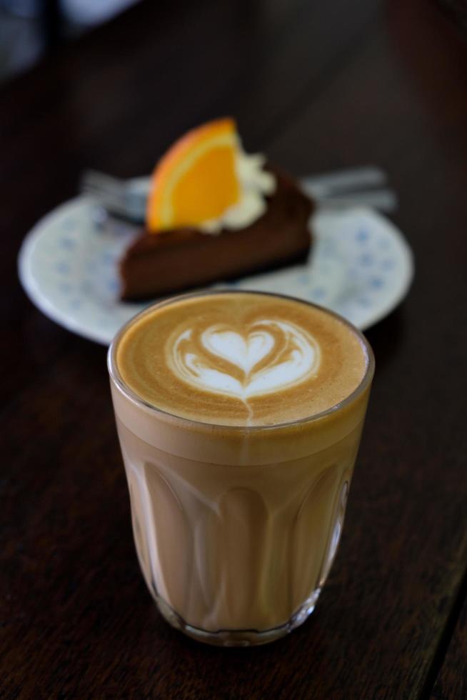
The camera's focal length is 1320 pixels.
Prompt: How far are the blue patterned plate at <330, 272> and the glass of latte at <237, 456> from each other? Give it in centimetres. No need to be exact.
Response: 24

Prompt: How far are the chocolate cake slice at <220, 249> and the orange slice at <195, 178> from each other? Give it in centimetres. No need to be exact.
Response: 5

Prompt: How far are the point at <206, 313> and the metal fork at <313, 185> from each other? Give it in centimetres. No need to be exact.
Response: 24

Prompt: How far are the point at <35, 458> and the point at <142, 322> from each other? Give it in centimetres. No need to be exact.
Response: 9

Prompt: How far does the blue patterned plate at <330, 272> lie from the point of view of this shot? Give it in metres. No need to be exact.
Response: 0.62

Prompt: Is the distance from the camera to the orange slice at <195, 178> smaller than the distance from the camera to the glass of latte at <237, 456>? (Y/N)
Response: N.

